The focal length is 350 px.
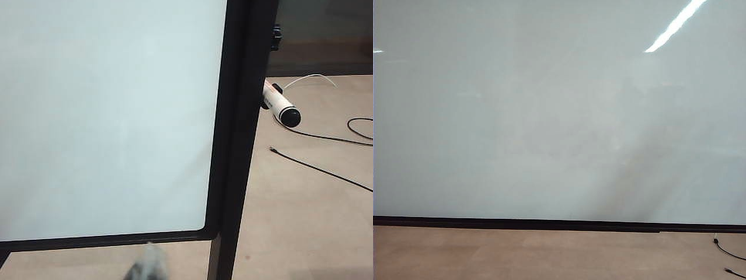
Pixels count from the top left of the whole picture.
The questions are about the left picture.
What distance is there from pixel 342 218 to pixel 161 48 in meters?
1.277

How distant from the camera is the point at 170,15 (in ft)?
0.890

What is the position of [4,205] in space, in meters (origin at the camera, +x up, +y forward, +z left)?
(-0.064, 0.341, 0.177)

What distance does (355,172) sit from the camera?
1608 millimetres

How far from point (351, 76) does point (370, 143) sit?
959mm

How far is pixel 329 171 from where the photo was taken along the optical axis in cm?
160.8

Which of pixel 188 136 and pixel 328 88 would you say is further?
pixel 328 88

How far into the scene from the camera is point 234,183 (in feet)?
1.160

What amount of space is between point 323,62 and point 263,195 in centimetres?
151.7

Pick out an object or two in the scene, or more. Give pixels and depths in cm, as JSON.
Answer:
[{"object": "whiteboard", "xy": [72, 94], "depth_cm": 29.4}, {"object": "pen", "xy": [281, 107], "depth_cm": 27.7}]

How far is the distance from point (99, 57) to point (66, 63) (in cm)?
2.6

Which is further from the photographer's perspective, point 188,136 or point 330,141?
point 330,141

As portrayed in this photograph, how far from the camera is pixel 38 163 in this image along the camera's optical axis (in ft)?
1.059

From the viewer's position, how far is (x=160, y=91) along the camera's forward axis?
0.998 ft

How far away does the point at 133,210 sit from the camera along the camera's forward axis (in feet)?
1.203

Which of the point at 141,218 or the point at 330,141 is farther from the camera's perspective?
the point at 330,141

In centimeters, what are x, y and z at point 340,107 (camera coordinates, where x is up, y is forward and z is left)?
(20.2, 218.3, -94.5)

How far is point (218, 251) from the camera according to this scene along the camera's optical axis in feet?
1.349
